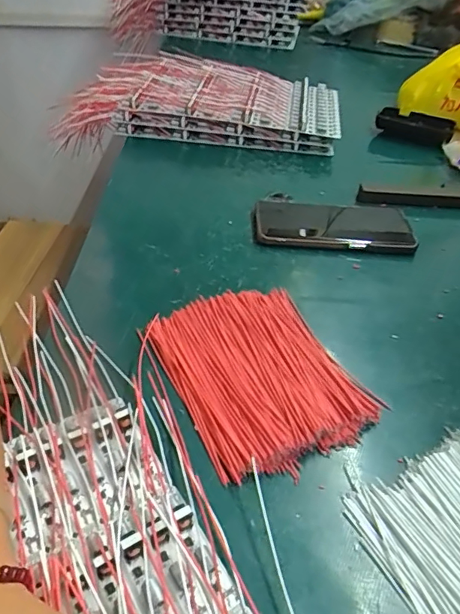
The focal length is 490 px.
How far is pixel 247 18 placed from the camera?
1021 mm

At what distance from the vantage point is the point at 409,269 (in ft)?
1.589

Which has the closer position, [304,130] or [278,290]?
[278,290]

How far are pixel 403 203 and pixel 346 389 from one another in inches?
12.38

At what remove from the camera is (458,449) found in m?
0.311

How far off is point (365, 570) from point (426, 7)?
1.031 meters

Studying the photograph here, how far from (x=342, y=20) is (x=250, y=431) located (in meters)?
1.011

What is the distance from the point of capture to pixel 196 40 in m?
1.059

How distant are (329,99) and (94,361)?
563 mm

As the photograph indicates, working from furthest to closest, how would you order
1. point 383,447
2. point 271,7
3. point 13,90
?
point 13,90 > point 271,7 > point 383,447

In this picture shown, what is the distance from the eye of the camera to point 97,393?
32.8cm

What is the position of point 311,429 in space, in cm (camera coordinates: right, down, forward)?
(5.2, 7.9, 31.1)

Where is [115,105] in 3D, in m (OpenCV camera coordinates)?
(-0.155, -0.272, 0.671)

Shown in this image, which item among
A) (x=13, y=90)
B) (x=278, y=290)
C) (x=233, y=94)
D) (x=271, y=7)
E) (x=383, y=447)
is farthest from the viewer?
(x=13, y=90)

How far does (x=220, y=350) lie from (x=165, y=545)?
0.141 metres

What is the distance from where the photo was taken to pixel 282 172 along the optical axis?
63.0cm

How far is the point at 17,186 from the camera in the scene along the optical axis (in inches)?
65.33

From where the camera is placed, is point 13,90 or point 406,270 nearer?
point 406,270

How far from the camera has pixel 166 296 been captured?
421mm

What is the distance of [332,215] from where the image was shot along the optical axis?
1.798 feet

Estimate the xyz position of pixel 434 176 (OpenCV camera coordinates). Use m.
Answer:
(0.262, -0.167, 0.636)

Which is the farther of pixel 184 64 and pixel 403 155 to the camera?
pixel 184 64

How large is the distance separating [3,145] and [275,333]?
5.029 ft
